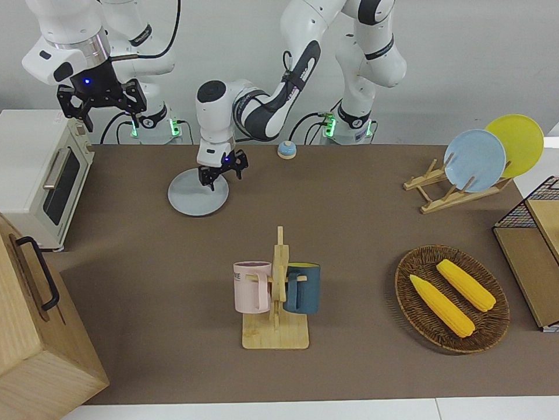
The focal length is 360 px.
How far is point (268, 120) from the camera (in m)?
0.828
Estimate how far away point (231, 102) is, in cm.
85.2
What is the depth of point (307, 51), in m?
0.807
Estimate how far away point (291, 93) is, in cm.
83.2
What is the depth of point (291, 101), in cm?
85.3
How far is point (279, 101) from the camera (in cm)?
82.5
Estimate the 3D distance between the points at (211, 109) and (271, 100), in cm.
14.0
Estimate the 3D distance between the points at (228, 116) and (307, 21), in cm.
27.7
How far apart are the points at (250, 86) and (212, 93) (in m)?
0.110
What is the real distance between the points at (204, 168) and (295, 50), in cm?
39.5
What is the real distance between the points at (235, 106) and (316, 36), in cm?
24.5
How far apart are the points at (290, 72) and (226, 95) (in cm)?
15.9
